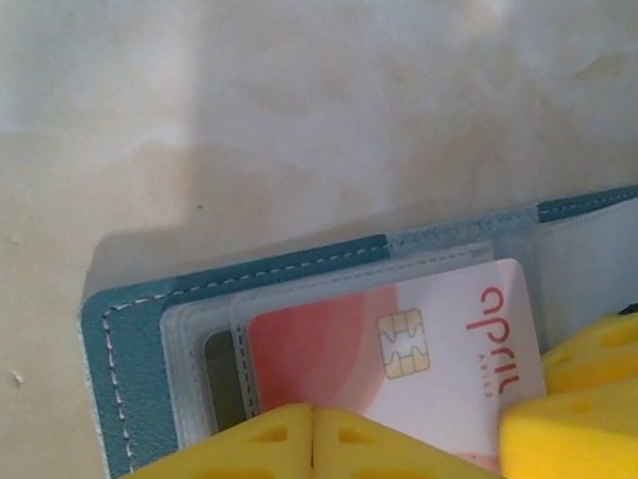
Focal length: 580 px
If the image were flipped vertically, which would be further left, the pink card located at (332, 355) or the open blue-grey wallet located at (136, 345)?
the open blue-grey wallet
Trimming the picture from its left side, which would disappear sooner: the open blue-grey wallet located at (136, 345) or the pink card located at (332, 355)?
the open blue-grey wallet
